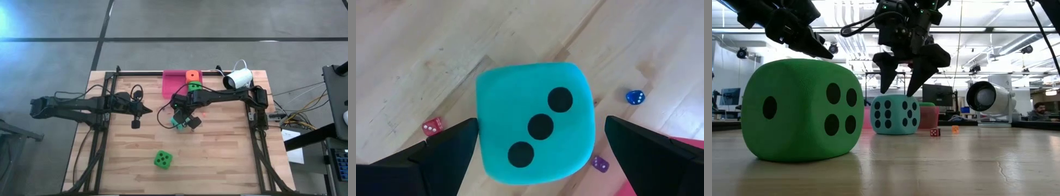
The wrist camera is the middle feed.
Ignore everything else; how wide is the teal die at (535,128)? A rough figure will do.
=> 0.07 meters
